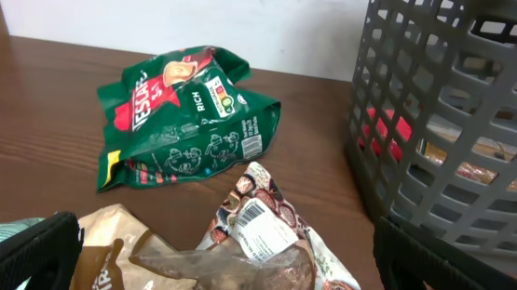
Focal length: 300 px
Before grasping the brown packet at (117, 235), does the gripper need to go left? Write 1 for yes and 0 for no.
1
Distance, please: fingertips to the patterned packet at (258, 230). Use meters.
It measures 0.148m.
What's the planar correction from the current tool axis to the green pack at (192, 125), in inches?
In the end effector's frame, pointing the fingers straight at the green pack at (192, 125) calls for a shift of 1.4in left and 2.5in down.
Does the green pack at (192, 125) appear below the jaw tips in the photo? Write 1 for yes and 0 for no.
0.
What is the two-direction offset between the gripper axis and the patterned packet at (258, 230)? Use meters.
It's 0.025m right and 0.104m down in the gripper's frame.
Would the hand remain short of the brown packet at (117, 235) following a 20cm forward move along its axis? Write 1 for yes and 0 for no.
0
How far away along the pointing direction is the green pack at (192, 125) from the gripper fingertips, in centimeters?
I'd say 20.2cm.
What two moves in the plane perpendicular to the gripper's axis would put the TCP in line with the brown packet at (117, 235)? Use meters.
The alignment correction needed for the brown packet at (117, 235) in the gripper's frame is 0.082m left and 0.104m down.
